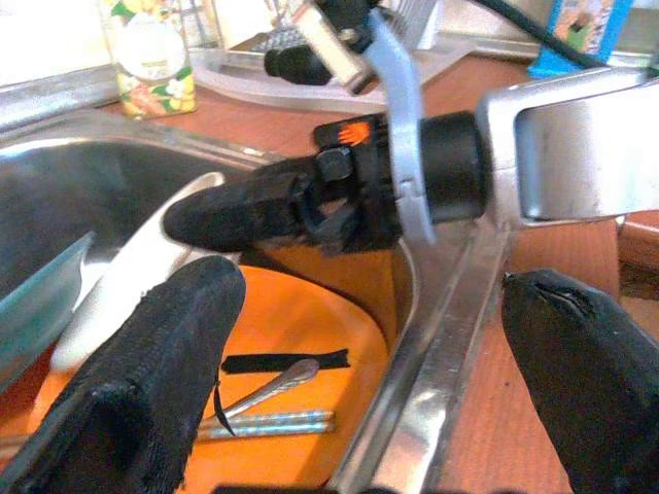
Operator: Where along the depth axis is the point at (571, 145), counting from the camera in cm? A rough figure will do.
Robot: 14 cm.
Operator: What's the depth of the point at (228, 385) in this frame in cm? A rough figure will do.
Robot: 29 cm.
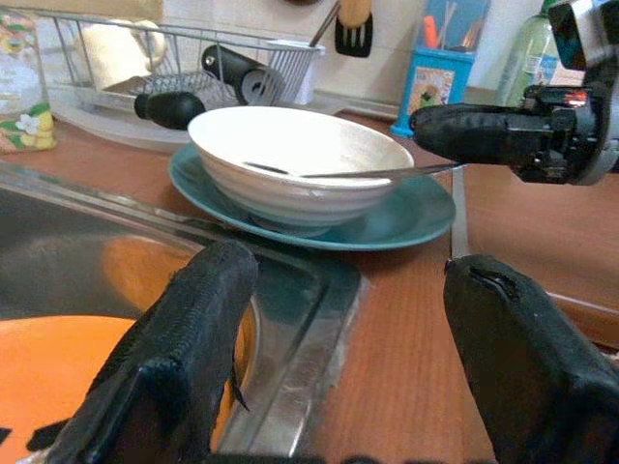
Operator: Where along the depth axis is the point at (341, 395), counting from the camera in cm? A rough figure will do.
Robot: 19 cm.
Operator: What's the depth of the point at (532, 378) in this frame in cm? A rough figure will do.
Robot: 7 cm.
